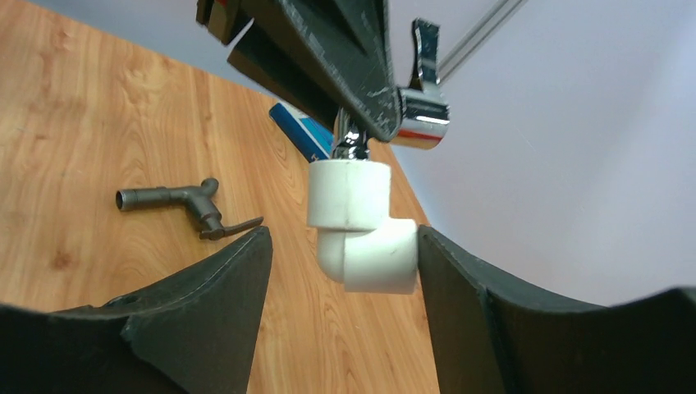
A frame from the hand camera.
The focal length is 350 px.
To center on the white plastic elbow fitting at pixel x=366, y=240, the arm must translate right.
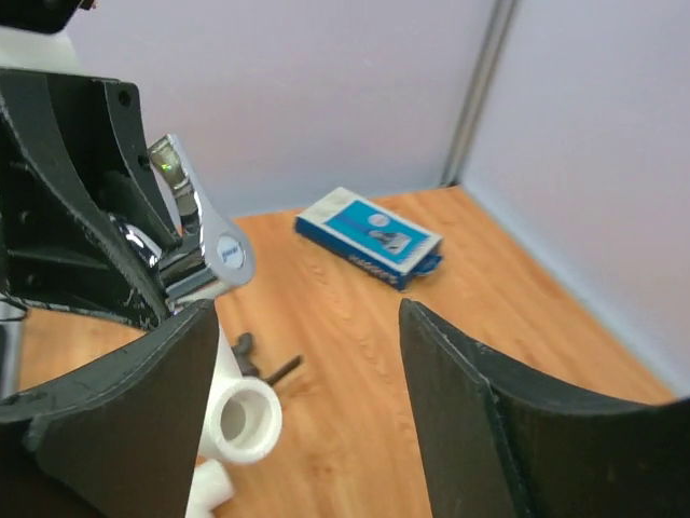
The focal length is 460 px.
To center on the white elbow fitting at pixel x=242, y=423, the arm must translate left.
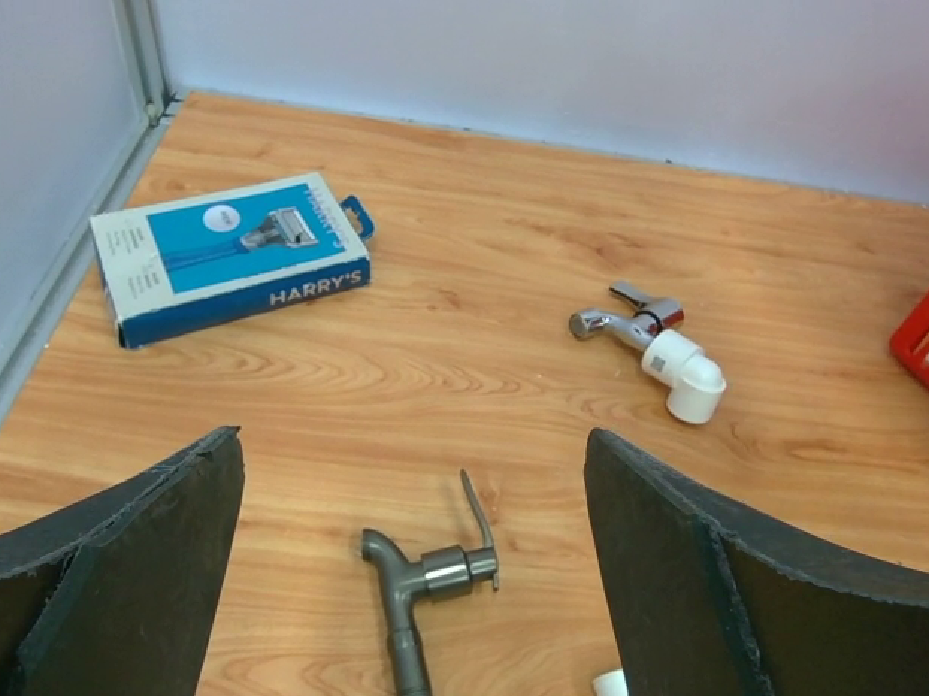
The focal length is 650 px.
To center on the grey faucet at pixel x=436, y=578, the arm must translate right.
